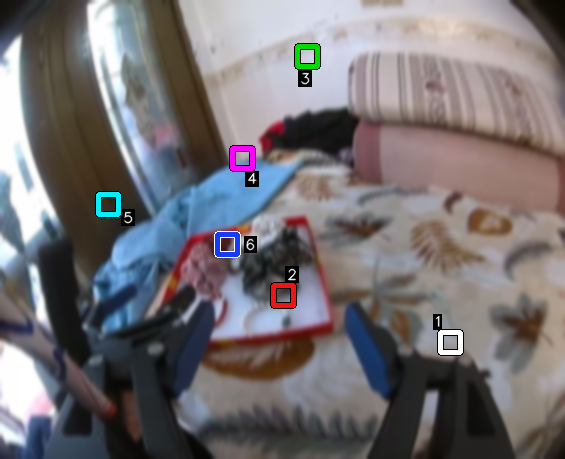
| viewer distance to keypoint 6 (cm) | 45.1 |
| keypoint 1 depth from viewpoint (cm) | 19.7 |
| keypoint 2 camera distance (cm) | 32.7 |
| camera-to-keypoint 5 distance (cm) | 80.5 |
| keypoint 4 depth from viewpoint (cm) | 139.4 |
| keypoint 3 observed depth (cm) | 77.5 |
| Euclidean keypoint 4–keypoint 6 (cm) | 107.4 |
